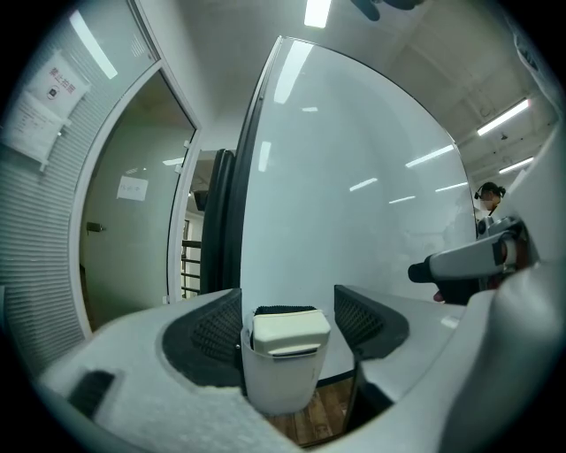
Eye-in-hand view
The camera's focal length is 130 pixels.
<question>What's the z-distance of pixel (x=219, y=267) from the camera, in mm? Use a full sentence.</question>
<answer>The estimated depth of pixel (x=219, y=267) from the camera is 122 mm.</answer>
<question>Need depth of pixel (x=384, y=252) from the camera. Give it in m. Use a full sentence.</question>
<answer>Pixel (x=384, y=252) lies at roughly 0.170 m from the camera.</answer>
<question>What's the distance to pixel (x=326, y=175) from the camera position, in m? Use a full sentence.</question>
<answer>The camera is separated from pixel (x=326, y=175) by 0.163 m.</answer>
